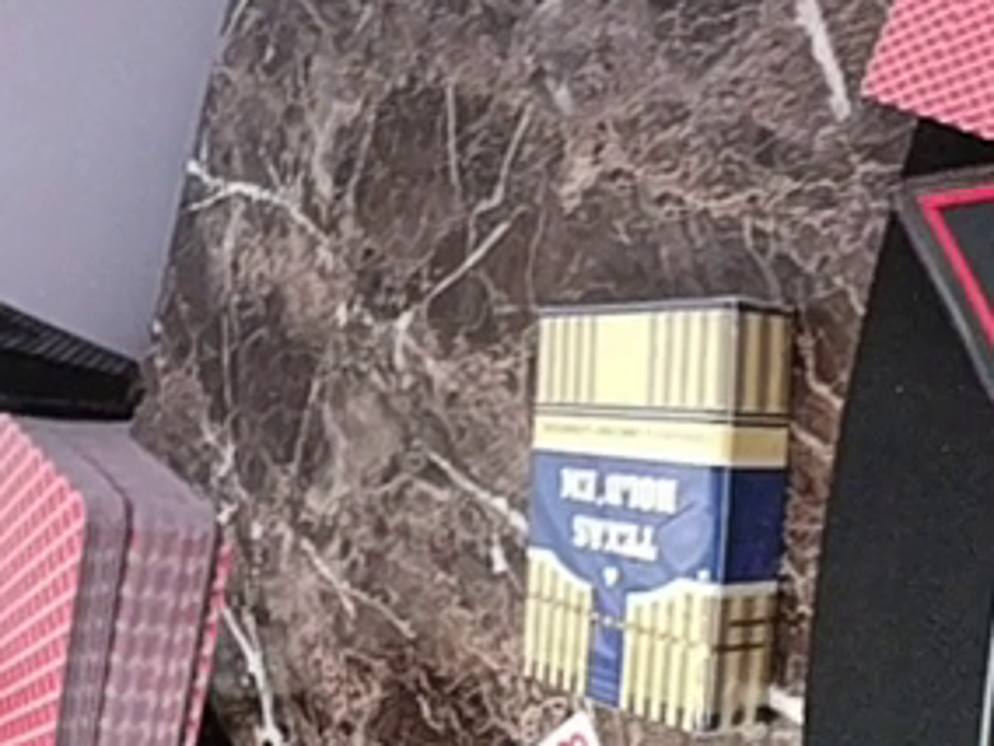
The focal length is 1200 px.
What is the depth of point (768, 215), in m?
0.252
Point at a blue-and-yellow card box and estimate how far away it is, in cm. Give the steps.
Pixel: (659, 443)
Endpoints: (650, 714), (666, 301)
Apparent size = √((666 - 650)² + (714 - 301)²) = 413 px
Actual size ≈ 8.9 cm
Depth = focal length × actual size / apparent size = 1200 × 8.9 / 413 = 25.9 cm
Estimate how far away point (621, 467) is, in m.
0.261
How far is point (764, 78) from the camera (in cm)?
25.4
